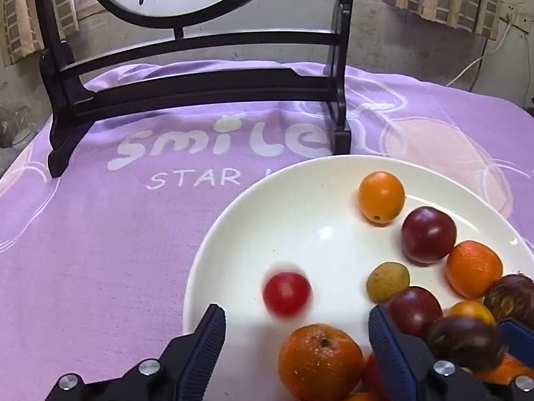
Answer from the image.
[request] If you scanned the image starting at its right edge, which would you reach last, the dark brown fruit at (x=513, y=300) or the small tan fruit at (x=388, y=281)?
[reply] the small tan fruit
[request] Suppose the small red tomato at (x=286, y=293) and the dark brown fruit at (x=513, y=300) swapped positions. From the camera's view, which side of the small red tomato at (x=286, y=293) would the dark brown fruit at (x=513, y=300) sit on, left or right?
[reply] left
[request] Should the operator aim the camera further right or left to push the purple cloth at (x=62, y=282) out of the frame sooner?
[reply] right
